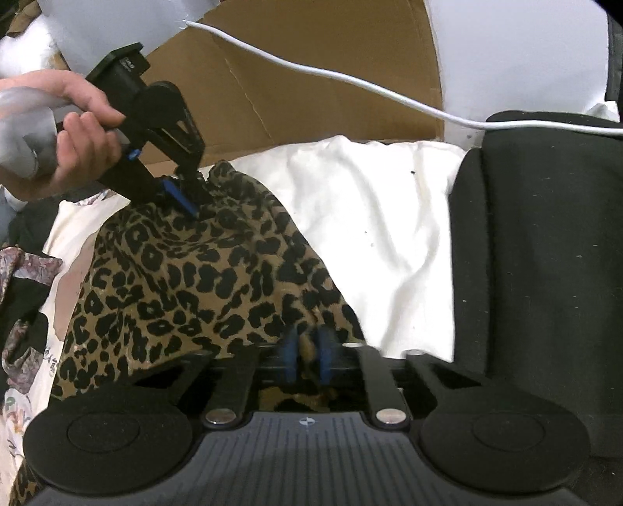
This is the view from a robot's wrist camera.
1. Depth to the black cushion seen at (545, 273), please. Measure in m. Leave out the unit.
0.112
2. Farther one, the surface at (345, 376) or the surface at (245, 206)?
surface at (245, 206)
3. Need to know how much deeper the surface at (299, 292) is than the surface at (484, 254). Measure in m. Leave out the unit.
0.035
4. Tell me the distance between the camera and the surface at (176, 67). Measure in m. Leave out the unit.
0.321
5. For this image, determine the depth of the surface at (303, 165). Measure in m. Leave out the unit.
0.279
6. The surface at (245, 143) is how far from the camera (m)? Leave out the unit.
0.401
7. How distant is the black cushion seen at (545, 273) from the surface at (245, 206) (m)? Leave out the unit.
0.238
